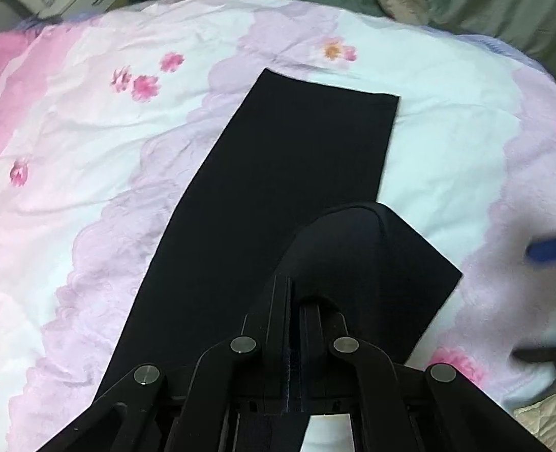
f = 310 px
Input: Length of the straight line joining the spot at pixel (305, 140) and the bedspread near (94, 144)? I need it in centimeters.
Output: 27.2 centimeters
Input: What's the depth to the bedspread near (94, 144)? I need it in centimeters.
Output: 34.8 centimeters
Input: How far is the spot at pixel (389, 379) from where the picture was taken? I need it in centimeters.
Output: 6.3 centimeters
